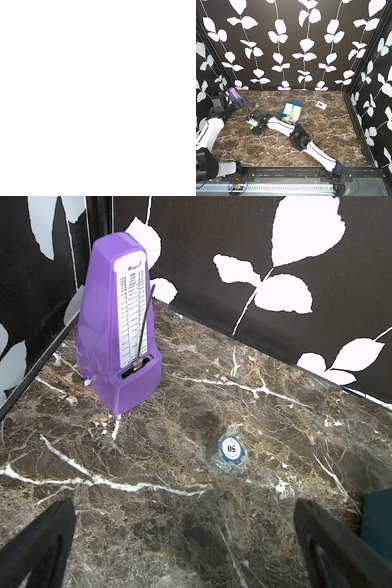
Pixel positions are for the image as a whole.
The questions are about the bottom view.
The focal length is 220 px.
> Report the distance the purple metronome at (118, 325) lies ahead of the fingertips along the gripper's heading. Measure in cm.
16 centimetres ahead.
> Forward gap along the gripper's axis between gripper tips and the wrapped poker chip at (230, 449)? Measure in cm.
About 16 centimetres along the axis.
> does the gripper need to shift right to line up with the wrapped poker chip at (230, 449)
yes
> Exercise: find the lateral displacement from the fingertips to the purple metronome at (118, 325). Measure in cm.
It's 7 centimetres to the left.
